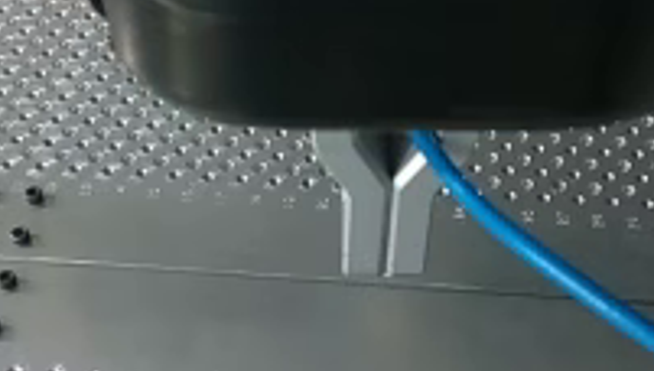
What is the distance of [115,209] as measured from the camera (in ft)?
1.87

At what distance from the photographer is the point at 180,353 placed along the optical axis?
50.7cm

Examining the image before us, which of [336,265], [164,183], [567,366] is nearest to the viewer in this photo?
[567,366]

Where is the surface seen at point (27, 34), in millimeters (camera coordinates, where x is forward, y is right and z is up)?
(669, -203, 102)

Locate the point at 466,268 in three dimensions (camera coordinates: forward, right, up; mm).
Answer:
(549, 78, -46)

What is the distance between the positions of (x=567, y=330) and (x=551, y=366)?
2.5cm

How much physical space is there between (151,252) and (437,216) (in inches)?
6.52

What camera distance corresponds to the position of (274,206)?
575 millimetres

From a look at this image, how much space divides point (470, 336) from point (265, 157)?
16.9 centimetres

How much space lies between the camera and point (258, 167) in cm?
59.6

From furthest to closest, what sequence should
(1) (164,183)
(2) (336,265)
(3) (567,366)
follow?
1. (1) (164,183)
2. (2) (336,265)
3. (3) (567,366)

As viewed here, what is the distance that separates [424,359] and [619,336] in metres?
0.11

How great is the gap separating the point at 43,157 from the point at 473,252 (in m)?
0.26

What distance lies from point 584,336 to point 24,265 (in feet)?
1.00

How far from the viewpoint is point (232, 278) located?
0.54 meters

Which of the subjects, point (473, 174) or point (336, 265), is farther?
point (473, 174)

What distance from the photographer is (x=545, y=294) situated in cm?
54.0

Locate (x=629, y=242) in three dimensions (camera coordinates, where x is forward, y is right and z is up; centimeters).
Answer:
(56.6, 17.2, -3.3)

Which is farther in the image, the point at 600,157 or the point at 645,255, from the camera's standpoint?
the point at 600,157

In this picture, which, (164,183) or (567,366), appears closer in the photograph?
(567,366)

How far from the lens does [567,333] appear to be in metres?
0.52

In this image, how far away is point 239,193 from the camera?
580 mm

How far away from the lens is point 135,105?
0.63 meters
